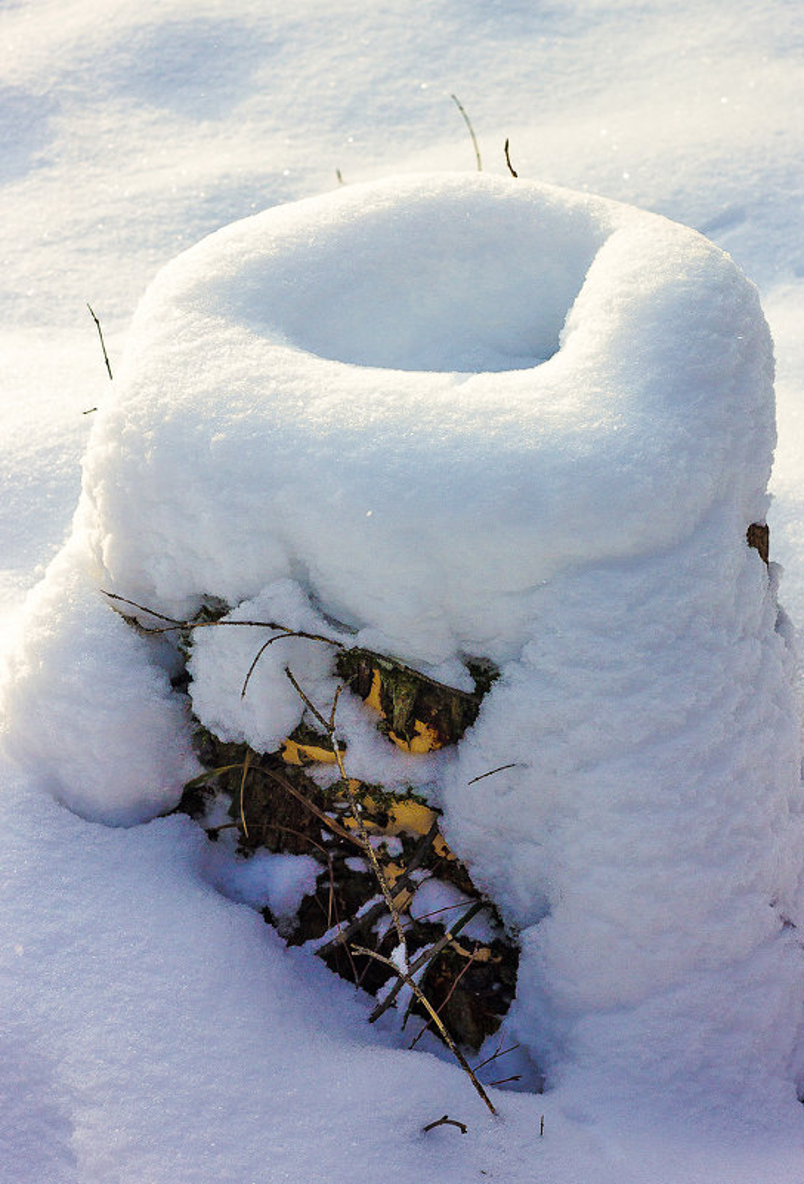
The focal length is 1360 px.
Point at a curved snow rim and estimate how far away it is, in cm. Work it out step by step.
Location: (435, 435)
Edge pixels: (86, 464), (766, 352)
Size in pixels = √((766 - 86)² + (464 - 352)²) = 689 px
Physical size ≈ 47.5 cm
Depth = focal length × physical size / size in pixels = 1360 × 47.5 / 689 = 93.8 cm
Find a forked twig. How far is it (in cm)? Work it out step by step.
Location: (445, 998)
Edge pixels: (411, 1048), (476, 951)
Size in pixels = √((476 - 411)² + (1048 - 951)²) = 117 px
Physical size ≈ 8.2 cm
Depth = focal length × physical size / size in pixels = 1360 × 8.2 / 117 = 95.3 cm
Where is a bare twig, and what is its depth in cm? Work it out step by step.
Location: (356, 812)
Edge pixels: (288, 667), (407, 965)
Size in pixels = √((407 - 288)² + (965 - 667)²) = 321 px
Physical size ≈ 20.9 cm
Depth = focal length × physical size / size in pixels = 1360 × 20.9 / 321 = 88.5 cm
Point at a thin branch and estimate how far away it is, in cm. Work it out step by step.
Location: (433, 1017)
Edge pixels: (362, 946), (495, 1113)
Size in pixels = √((495 - 362)² + (1113 - 946)²) = 213 px
Physical size ≈ 13.1 cm
Depth = focal length × physical size / size in pixels = 1360 × 13.1 / 213 = 83.6 cm
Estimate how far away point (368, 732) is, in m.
0.952
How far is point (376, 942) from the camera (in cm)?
97.2
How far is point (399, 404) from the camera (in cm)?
91.3
